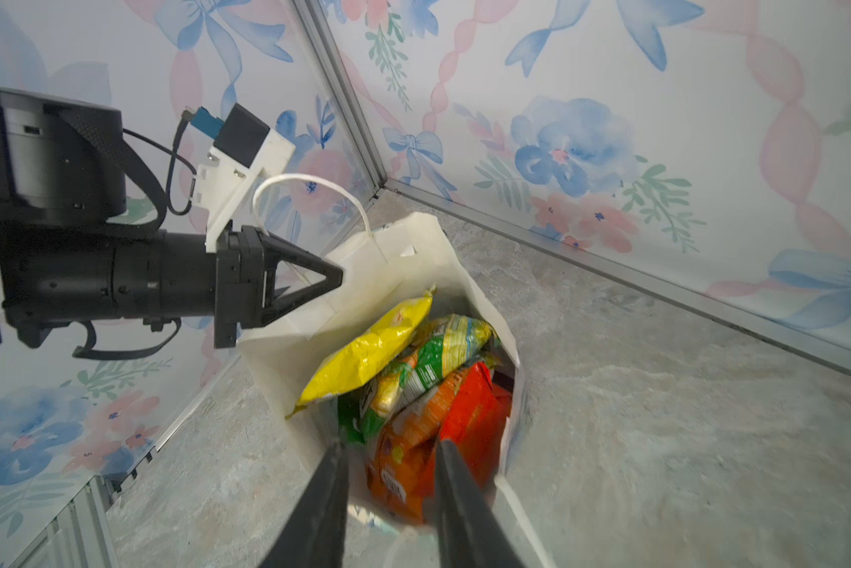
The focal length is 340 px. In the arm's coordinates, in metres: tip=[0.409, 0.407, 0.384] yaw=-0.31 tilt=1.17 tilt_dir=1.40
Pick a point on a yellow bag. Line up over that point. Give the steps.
Yellow bag: at (355, 363)
Going straight down, the gripper lands at: (489, 531)
Offset right in the image ≈ -0.067 m
Offset up in the image ≈ 0.090 m
Image right, in the arm's axes = (cos(yaw), sin(yaw)) = (cos(-0.31), sin(-0.31)) = (0.952, -0.305)
Image up, in the arm's axes = (-sin(yaw), cos(yaw)) = (0.305, 0.952)
Move = offset right * image right + offset up * image up = -0.067 * (0.952, -0.305) + 0.090 * (0.305, 0.952) = (-0.036, 0.106) m
Target = tip + move = (0.409, 0.407) + (-0.036, 0.106) = (0.373, 0.513) m
Distance to move = sqrt((-0.036)^2 + 0.106^2) = 0.112 m
Lined up to begin with (within 0.02 m)? 0.112 >= 0.02, so no
